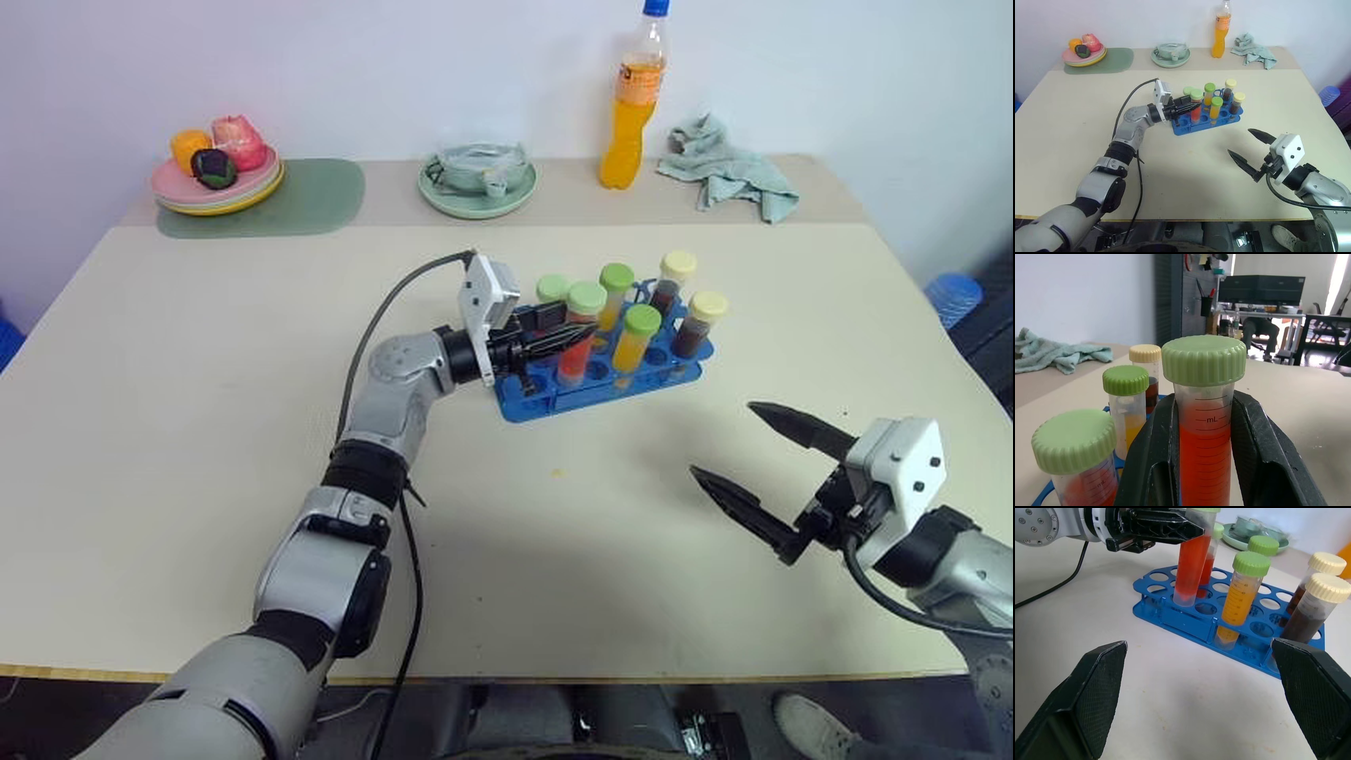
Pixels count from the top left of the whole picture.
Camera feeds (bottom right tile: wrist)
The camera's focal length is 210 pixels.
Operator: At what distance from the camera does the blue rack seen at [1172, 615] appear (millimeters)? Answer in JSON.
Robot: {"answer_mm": 259}
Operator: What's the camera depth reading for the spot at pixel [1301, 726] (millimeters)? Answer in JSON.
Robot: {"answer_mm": 76}
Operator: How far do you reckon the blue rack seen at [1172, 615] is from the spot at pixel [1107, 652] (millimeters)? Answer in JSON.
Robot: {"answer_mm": 182}
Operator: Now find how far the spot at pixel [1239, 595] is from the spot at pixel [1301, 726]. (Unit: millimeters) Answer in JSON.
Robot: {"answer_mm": 151}
